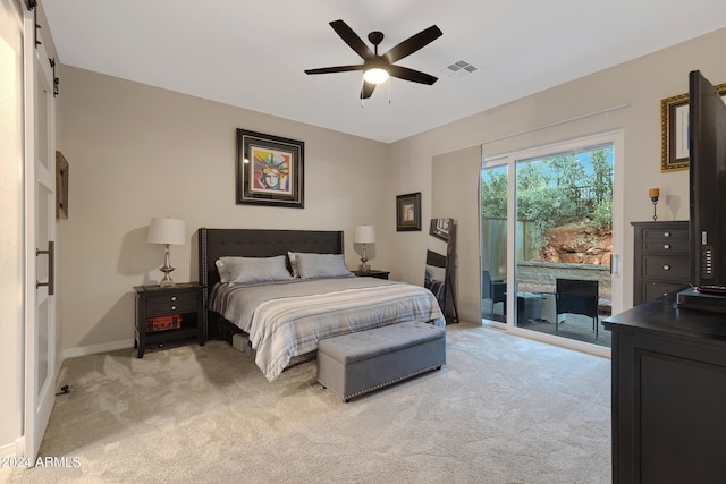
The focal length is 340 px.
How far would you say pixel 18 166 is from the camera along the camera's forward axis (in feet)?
5.84

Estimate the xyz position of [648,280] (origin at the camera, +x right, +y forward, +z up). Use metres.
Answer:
(2.29, 2.77, -0.31)

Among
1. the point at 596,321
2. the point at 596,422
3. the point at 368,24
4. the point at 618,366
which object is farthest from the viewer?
the point at 596,321

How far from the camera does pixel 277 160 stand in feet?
15.6

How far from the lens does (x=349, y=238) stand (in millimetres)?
5633

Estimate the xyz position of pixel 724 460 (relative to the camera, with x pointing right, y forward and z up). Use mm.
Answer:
(974, 929, -590)

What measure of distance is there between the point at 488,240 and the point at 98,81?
15.9 ft

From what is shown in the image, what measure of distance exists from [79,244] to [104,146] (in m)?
1.04

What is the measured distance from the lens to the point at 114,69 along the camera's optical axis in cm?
351

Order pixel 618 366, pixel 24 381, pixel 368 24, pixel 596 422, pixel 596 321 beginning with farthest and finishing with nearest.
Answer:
pixel 596 321, pixel 368 24, pixel 596 422, pixel 24 381, pixel 618 366

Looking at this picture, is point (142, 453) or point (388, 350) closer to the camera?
point (142, 453)

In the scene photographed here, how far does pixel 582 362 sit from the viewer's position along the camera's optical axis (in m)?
3.31

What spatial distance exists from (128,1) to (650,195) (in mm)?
4488

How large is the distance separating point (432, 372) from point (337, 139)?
3.80 m

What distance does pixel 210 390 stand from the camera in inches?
106

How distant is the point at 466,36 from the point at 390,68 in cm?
72

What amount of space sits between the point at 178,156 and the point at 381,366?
11.0 feet

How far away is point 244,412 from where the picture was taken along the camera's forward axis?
2359 millimetres

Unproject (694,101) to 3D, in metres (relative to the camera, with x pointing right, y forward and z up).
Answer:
(1.03, 1.06, 0.43)

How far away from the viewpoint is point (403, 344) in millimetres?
2709

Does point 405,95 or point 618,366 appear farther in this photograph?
point 405,95

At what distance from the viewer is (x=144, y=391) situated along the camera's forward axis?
2645 mm

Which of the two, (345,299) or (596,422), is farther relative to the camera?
(345,299)
